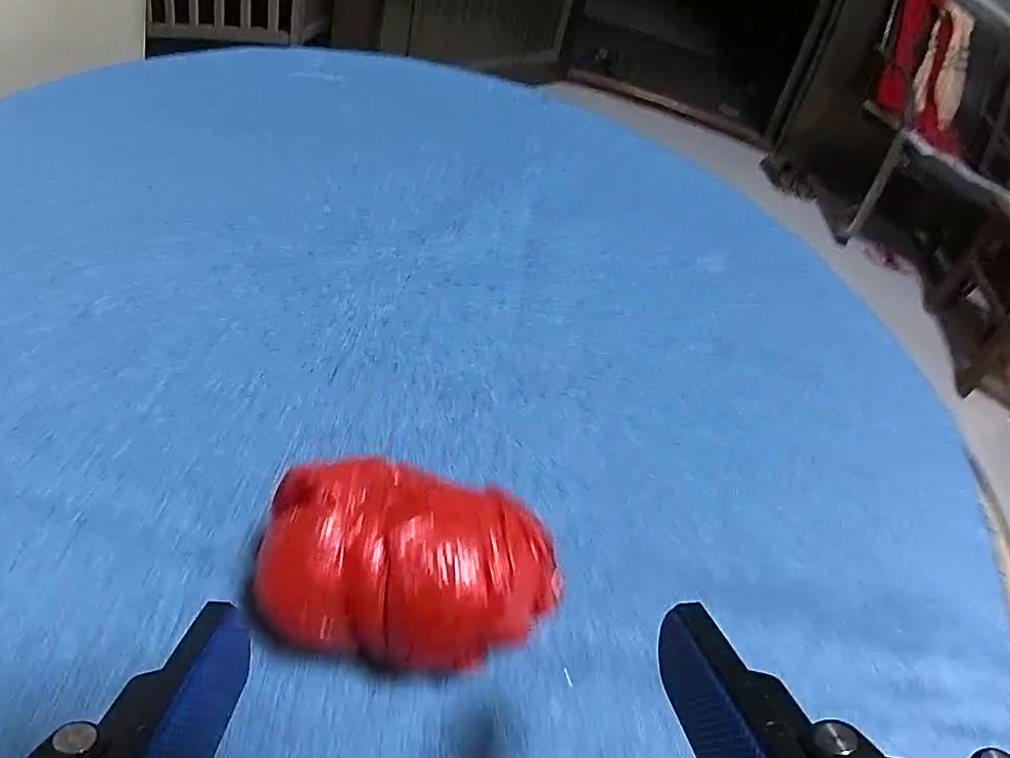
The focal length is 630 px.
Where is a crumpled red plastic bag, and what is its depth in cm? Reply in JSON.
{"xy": [406, 563], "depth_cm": 13.4}
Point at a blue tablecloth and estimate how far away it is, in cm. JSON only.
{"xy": [247, 317], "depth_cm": 23.7}
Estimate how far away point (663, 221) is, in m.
0.330
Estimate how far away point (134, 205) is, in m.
0.275
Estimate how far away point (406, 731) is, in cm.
15.4
